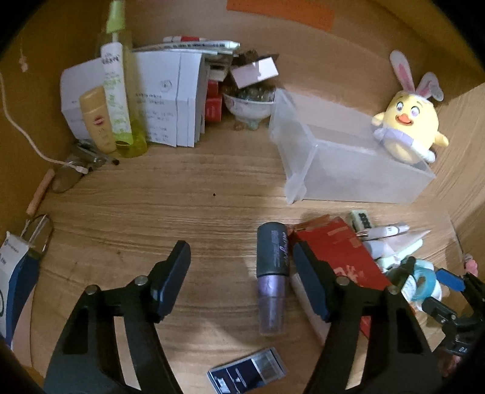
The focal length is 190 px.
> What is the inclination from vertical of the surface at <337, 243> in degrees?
86
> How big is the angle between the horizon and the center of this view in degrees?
48
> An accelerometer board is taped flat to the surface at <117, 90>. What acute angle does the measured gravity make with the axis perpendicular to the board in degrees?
90
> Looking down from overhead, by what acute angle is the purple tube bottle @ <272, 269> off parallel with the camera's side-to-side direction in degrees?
89
